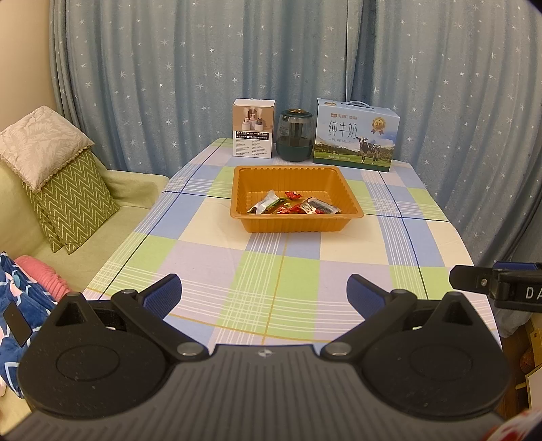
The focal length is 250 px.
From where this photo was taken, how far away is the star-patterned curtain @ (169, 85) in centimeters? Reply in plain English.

The camera sees the star-patterned curtain @ (169, 85) at a depth of 94.2 centimetres.

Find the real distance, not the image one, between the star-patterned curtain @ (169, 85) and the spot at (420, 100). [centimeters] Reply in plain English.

The 3D distance between the star-patterned curtain @ (169, 85) and the spot at (420, 100) comes to 104.6 centimetres.

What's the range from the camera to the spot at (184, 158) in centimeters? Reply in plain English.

The camera is separated from the spot at (184, 158) by 116.4 centimetres.

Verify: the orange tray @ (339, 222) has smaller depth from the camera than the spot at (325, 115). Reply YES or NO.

YES

